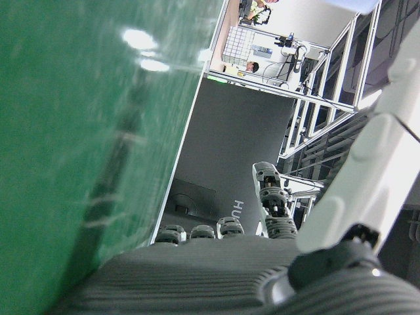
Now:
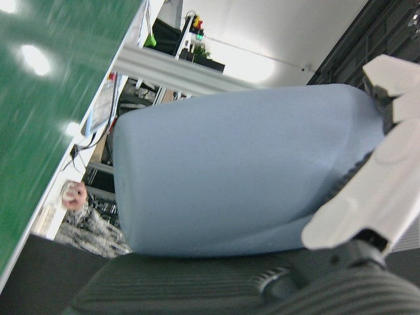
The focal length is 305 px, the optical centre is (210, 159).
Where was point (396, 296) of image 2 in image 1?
on the gripper
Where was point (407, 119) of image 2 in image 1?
moved
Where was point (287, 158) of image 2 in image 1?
out of view
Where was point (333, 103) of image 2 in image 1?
out of view
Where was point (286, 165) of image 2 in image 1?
out of view
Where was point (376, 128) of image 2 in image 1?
out of view
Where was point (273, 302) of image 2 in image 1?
on the gripper
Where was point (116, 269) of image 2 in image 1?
on the gripper
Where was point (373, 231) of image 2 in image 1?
on the gripper
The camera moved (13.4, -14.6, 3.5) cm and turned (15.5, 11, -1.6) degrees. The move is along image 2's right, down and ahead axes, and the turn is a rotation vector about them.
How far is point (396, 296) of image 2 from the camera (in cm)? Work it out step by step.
Match in image 1: it moves with the camera, so can't triangulate
Estimated depth: about 6.4 cm
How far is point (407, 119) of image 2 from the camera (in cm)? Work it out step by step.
Match in image 1: it moved, so can't triangulate
Estimated depth: about 9.1 cm
